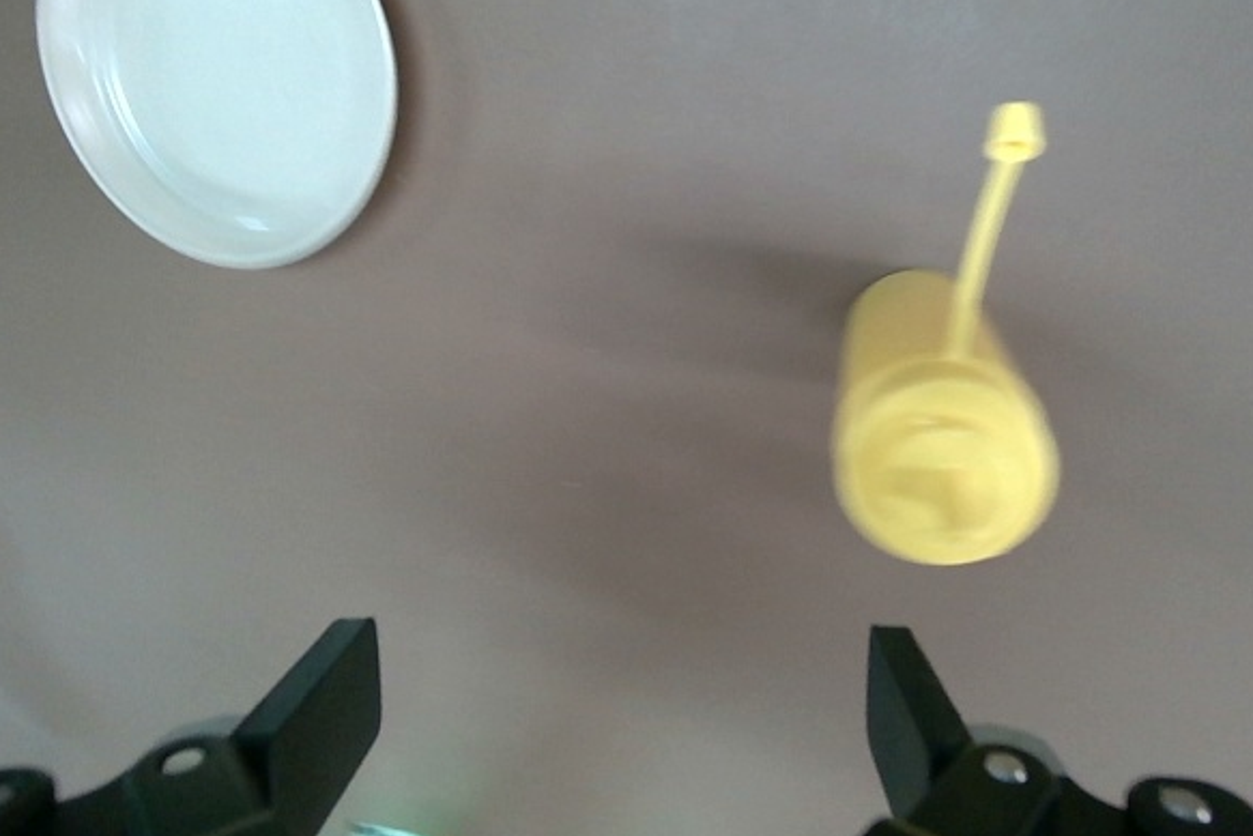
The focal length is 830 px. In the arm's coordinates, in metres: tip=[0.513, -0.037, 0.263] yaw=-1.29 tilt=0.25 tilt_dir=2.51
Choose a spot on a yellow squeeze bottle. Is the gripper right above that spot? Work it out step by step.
Yellow squeeze bottle: at (946, 458)
Where the gripper would land: (765, 319)
Error right in the image: about 0.070 m
Error up in the image: about 0.003 m
Image right, in the arm's axes = (cos(yaw), sin(yaw)) = (cos(-1.29), sin(-1.29)) = (0.277, -0.961)
Image up, in the arm's axes = (-sin(yaw), cos(yaw)) = (0.961, 0.277)
Move = error right * image right + error up * image up = 0.070 * (0.277, -0.961) + 0.003 * (0.961, 0.277) = (0.022, -0.066) m
New position = tip + move = (0.513, -0.037) + (0.022, -0.066) = (0.535, -0.103) m
Length of the move = sqrt(0.022^2 + (-0.066)^2) = 0.070 m
Lined up (within 0.02 m)? 0.070 >= 0.02, so no
